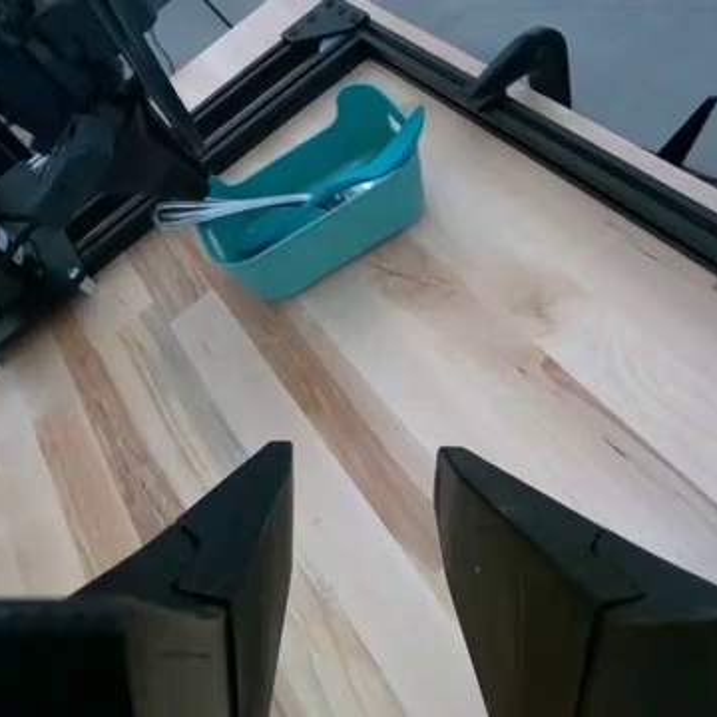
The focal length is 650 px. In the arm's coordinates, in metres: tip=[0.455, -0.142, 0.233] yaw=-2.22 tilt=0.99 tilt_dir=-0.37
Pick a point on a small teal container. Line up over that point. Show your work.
Small teal container: at (281, 245)
Spot straight below the gripper: (528, 666)
Error right in the image ≈ -0.104 m
Error up in the image ≈ 0.243 m
Image right, in the arm's axes = (cos(yaw), sin(yaw)) = (cos(-2.22), sin(-2.22)) = (-0.605, -0.797)
Image up, in the arm's axes = (-sin(yaw), cos(yaw)) = (0.797, -0.605)
Move = error right · image right + error up · image up = -0.104 · (-0.605, -0.797) + 0.243 · (0.797, -0.605) = (0.257, -0.064) m
Goal = tip + move = (0.455, -0.142) + (0.257, -0.064) = (0.712, -0.206) m
Distance to move = √(0.257² + (-0.064)²) = 0.265 m
Lined up to begin with (within 0.02 m)? 0.265 ≥ 0.02, so no
